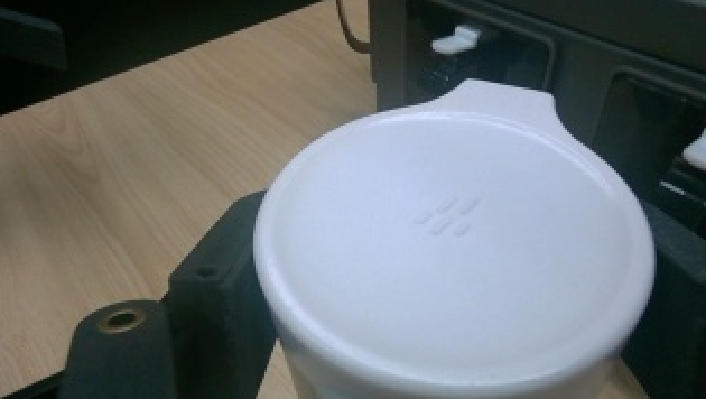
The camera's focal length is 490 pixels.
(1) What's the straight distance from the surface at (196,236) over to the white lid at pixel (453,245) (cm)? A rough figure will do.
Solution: The distance is about 25 cm.
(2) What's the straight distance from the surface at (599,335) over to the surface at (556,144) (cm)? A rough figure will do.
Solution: The distance is about 4 cm.
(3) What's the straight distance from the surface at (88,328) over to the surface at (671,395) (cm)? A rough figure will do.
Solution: The distance is about 9 cm.
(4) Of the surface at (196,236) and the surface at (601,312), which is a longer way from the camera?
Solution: The surface at (196,236) sits farther back.
